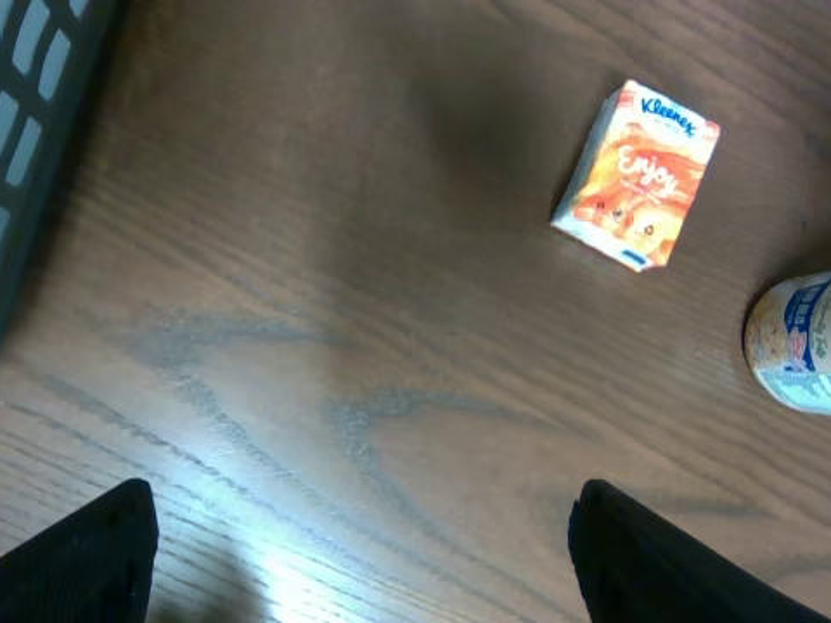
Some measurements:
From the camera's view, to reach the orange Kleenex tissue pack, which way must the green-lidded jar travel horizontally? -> left
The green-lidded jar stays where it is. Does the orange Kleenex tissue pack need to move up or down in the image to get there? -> down
